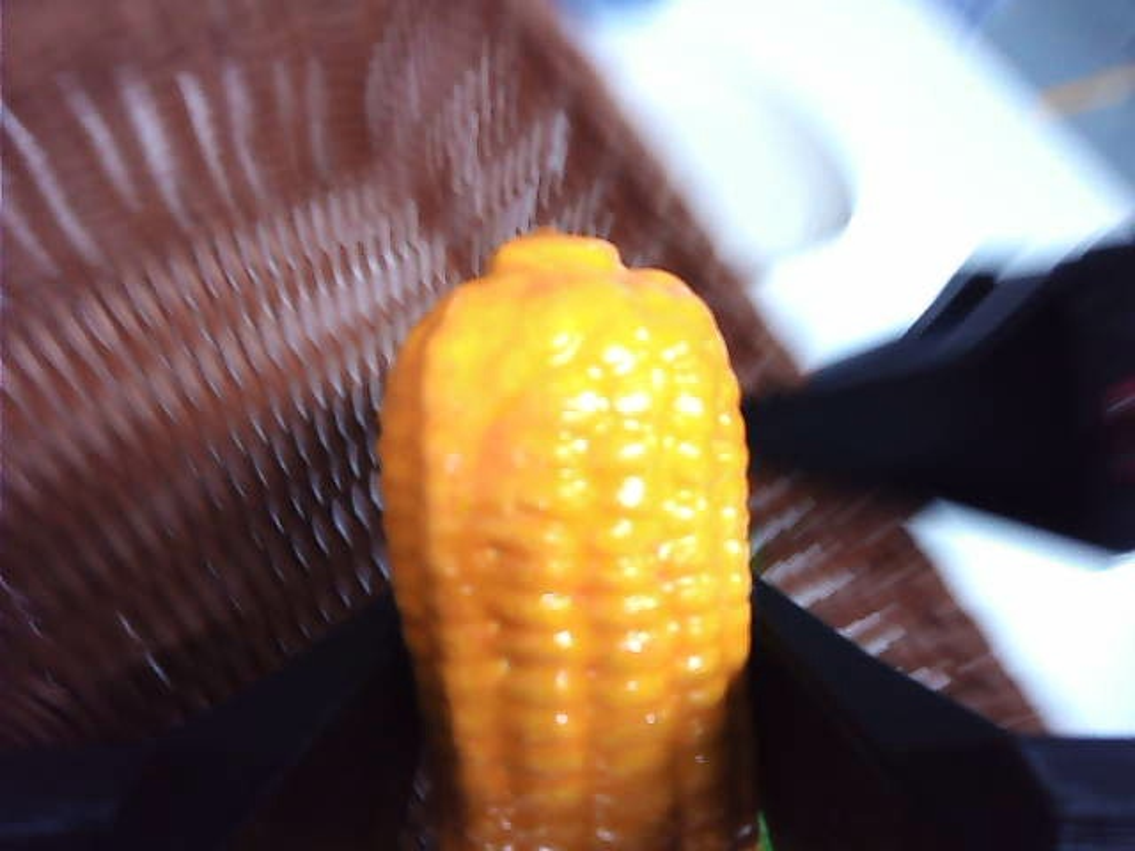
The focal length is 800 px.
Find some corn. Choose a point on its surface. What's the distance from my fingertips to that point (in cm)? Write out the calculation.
Where the fingertips would meet: pixel (580, 589), depth ~ 13.3 cm
Corn: pixel (568, 552), depth ~ 11.2 cm
Ahead = object depth - fingertip depth = 11.2 - 13.3 = -2.1 cm
Right of the fingertips ~ -0.2 cm
Down from the fingertips ~ -0.9 cm
Straight-line distance = sqrt(ahead**2 + right**2 + down**2) = sqrt((-2.1)**2 + (-0.2)**2 + (-0.9)**2) = 2.3 cm
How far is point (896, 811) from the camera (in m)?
0.09
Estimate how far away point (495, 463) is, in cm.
11.1
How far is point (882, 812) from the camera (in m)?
0.09
